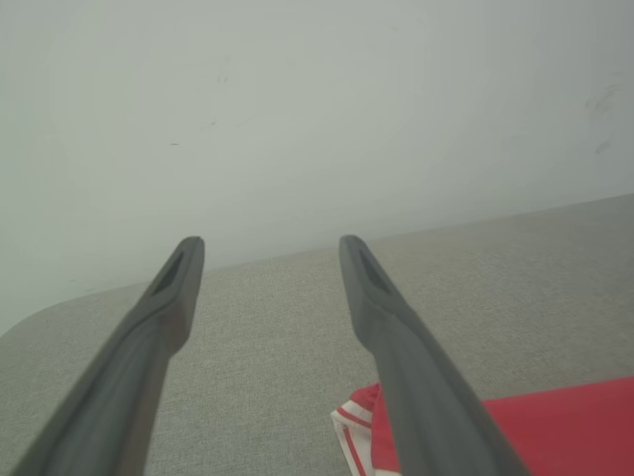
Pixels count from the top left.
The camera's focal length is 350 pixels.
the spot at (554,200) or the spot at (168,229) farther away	spot at (554,200)
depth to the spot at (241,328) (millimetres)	352
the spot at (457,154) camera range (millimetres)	690
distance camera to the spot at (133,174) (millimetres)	588
